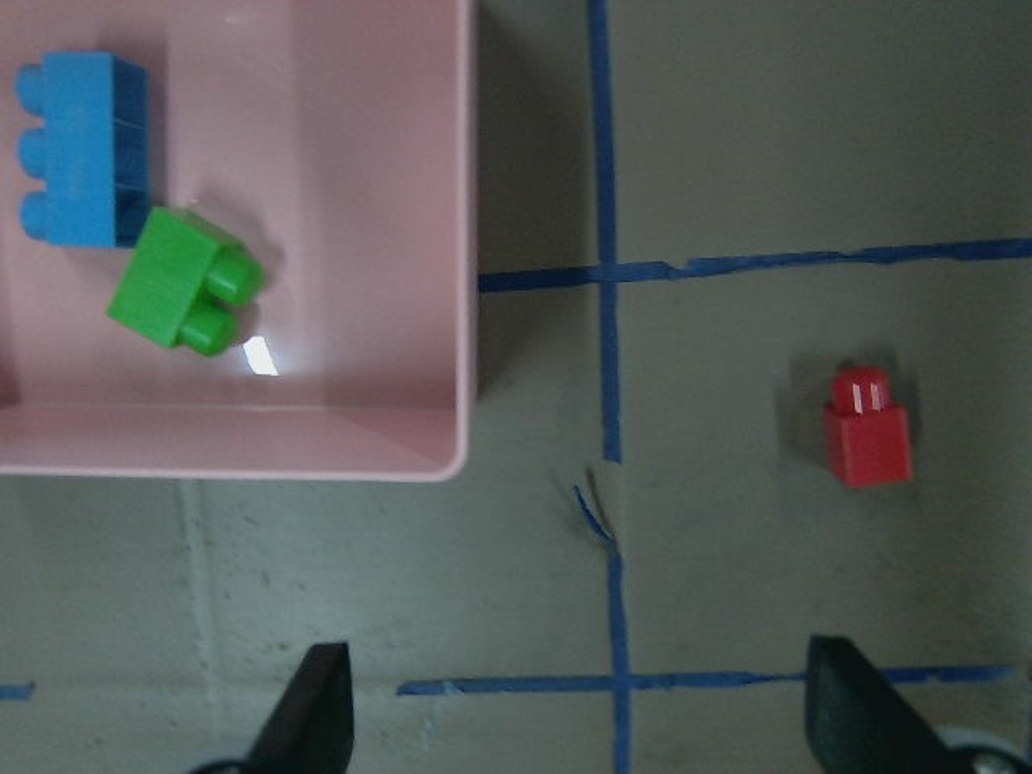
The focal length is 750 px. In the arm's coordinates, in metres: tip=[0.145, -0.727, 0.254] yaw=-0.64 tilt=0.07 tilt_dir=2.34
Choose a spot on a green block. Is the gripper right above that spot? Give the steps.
Green block: at (187, 266)
Going straight down, the gripper lands at: (574, 444)
Offset right in the image: about -0.193 m
Offset up in the image: about 0.100 m
Image right, in the arm's axes = (cos(yaw), sin(yaw)) = (cos(-0.64), sin(-0.64)) = (0.802, -0.597)
Image up, in the arm's axes = (-sin(yaw), cos(yaw)) = (0.597, 0.802)
Move = offset right * image right + offset up * image up = -0.193 * (0.802, -0.597) + 0.100 * (0.597, 0.802) = (-0.095, 0.195) m
New position = tip + move = (0.145, -0.727) + (-0.095, 0.195) = (0.050, -0.532) m
Distance to move = sqrt((-0.095)^2 + 0.195^2) = 0.217 m
Lined up (within 0.02 m)? 0.217 >= 0.02, so no
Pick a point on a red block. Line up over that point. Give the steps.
Red block: at (865, 426)
Going straight down, the gripper lands at: (574, 444)
Offset right in the image: about 0.144 m
Offset up in the image: about 0.014 m
Image right, in the arm's axes = (cos(yaw), sin(yaw)) = (cos(-0.64), sin(-0.64)) = (0.802, -0.597)
Image up, in the arm's axes = (-sin(yaw), cos(yaw)) = (0.597, 0.802)
Move = offset right * image right + offset up * image up = 0.144 * (0.802, -0.597) + 0.014 * (0.597, 0.802) = (0.124, -0.075) m
New position = tip + move = (0.145, -0.727) + (0.124, -0.075) = (0.269, -0.802) m
Distance to move = sqrt(0.124^2 + (-0.075)^2) = 0.145 m
Already lined up (within 0.02 m)? 0.145 >= 0.02, so no
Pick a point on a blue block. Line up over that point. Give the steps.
Blue block: at (87, 152)
Going straight down, the gripper lands at: (574, 444)
Offset right in the image: about -0.239 m
Offset up in the image: about 0.157 m
Image right, in the arm's axes = (cos(yaw), sin(yaw)) = (cos(-0.64), sin(-0.64)) = (0.802, -0.597)
Image up, in the arm's axes = (-sin(yaw), cos(yaw)) = (0.597, 0.802)
Move = offset right * image right + offset up * image up = -0.239 * (0.802, -0.597) + 0.157 * (0.597, 0.802) = (-0.098, 0.269) m
New position = tip + move = (0.145, -0.727) + (-0.098, 0.269) = (0.047, -0.458) m
Distance to move = sqrt((-0.098)^2 + 0.269^2) = 0.286 m
Already lined up (within 0.02 m)? 0.286 >= 0.02, so no
